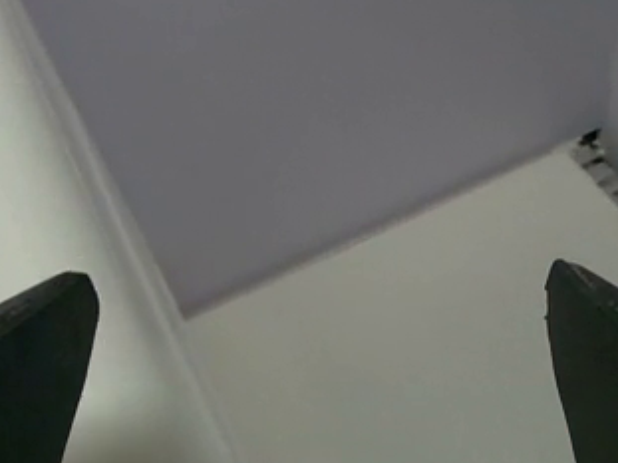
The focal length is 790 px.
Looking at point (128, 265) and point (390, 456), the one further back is point (390, 456).
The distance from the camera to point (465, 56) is 66.2 cm.
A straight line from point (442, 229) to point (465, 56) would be 19.6 cm long.
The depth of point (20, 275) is 20.3 cm.
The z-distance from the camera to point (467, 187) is 80.3 cm.
